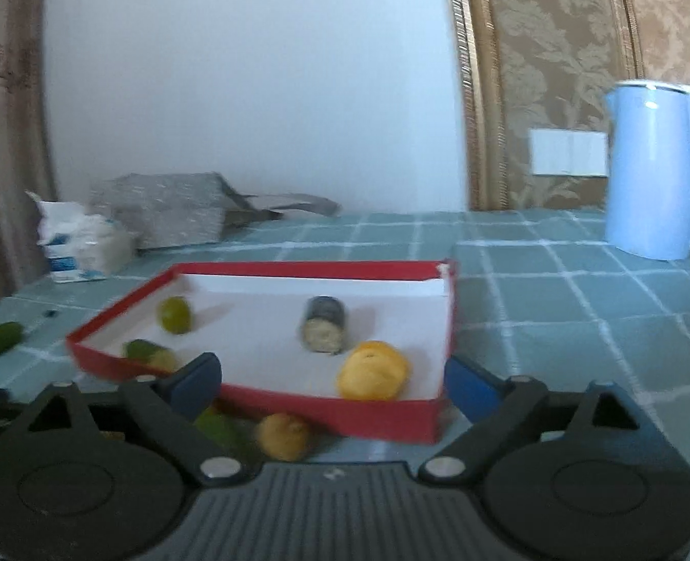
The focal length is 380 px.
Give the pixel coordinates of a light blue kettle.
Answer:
(662,167)

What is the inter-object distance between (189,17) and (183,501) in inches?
40.96

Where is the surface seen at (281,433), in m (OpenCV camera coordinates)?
(-0.034, 0.083, 0.193)

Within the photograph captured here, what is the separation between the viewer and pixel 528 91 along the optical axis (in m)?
0.608

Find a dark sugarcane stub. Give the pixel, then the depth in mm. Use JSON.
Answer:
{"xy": [325, 324], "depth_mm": 290}

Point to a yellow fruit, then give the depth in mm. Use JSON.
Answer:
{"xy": [373, 369], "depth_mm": 238}

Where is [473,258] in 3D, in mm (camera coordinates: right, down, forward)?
(157, -25, 448)

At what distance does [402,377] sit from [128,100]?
40.83 inches

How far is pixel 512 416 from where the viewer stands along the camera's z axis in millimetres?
72

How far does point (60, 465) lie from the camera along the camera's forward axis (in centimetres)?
4.6

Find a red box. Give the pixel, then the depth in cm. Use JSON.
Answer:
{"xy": [385, 412], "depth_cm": 19.7}

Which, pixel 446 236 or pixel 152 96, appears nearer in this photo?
pixel 446 236

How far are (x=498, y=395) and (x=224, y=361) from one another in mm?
248

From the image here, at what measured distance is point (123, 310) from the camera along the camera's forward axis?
1.159 feet

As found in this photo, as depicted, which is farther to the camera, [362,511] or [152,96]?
[152,96]

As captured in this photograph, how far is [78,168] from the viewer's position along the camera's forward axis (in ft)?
3.141

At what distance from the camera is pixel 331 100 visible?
0.772 meters

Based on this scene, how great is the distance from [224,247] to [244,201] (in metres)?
0.132

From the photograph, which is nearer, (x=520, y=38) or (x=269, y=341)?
(x=269, y=341)

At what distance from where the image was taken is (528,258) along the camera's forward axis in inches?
17.07

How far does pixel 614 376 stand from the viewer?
220 millimetres
